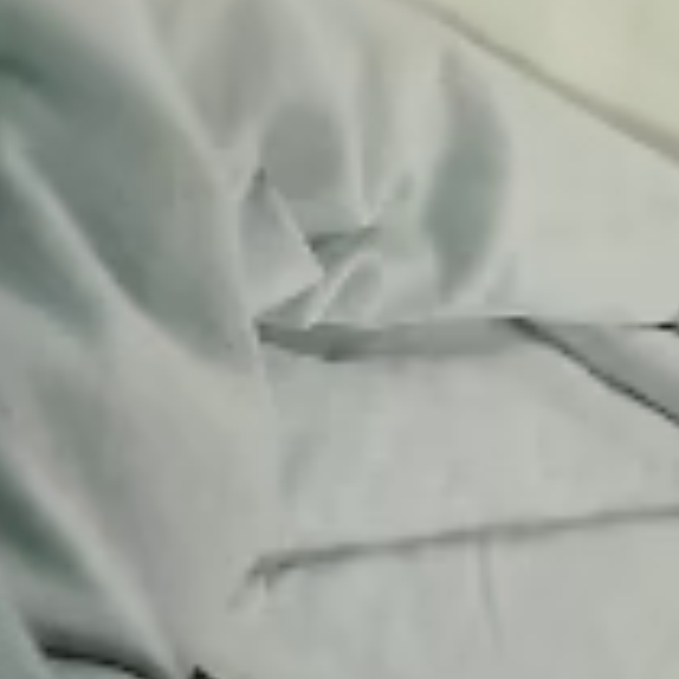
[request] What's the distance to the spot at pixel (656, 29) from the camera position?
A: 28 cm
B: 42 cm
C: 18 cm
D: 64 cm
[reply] B
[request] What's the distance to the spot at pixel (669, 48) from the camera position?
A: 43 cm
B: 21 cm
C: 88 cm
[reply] A
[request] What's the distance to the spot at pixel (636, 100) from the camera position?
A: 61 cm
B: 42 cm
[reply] B
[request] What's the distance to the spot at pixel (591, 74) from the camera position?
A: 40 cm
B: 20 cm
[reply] A
